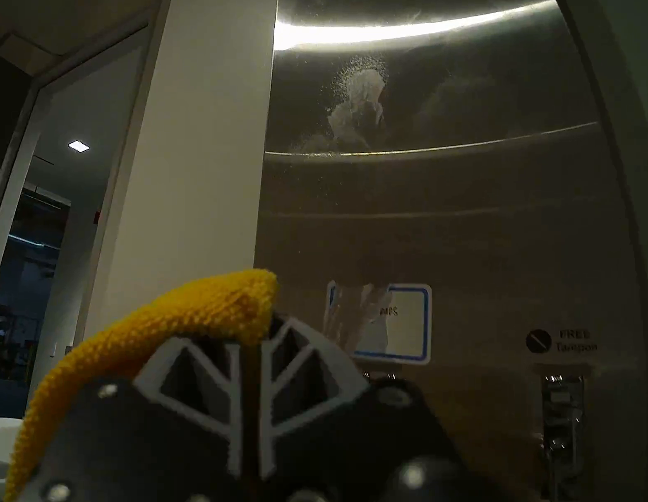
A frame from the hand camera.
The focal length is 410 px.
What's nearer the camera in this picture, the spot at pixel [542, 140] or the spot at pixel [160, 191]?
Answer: The spot at pixel [542, 140].
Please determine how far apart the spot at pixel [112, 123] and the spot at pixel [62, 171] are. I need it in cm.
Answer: 117.3 centimeters.
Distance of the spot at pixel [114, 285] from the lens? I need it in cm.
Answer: 56.2 centimeters.
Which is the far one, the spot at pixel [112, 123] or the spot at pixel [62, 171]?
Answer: The spot at pixel [62, 171].
